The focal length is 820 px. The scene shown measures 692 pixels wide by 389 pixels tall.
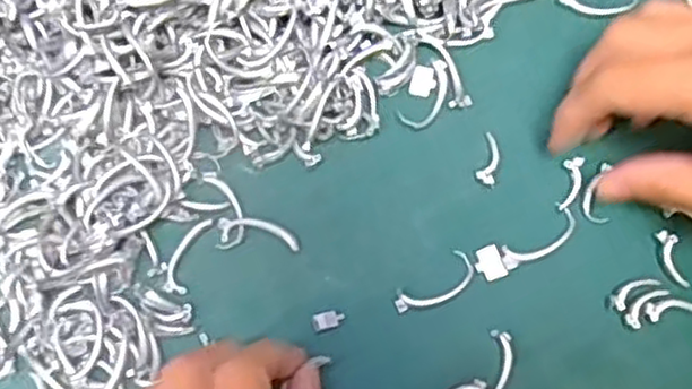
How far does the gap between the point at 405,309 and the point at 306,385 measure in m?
0.05

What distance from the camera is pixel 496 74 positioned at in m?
0.32

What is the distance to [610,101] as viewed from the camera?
10.58 inches

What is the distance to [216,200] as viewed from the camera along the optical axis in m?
0.31

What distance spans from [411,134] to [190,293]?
10.3cm

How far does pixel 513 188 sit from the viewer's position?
1.017 feet

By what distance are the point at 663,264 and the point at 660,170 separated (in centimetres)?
4.1

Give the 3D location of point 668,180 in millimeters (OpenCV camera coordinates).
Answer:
(109, -5, 275)

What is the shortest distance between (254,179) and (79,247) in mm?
68

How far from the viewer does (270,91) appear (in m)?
0.31

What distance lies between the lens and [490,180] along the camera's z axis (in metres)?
0.31

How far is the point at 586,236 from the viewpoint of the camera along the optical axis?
0.997ft

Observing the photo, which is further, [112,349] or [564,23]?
[564,23]

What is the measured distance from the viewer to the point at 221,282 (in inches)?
12.04

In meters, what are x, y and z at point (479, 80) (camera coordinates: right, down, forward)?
(0.052, -0.044, 0.320)

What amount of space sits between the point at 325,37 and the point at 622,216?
0.430 ft

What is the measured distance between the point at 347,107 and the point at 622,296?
4.83 inches

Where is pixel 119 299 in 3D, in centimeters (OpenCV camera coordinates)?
(-8.3, 3.8, 30.1)

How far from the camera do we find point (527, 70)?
323 millimetres
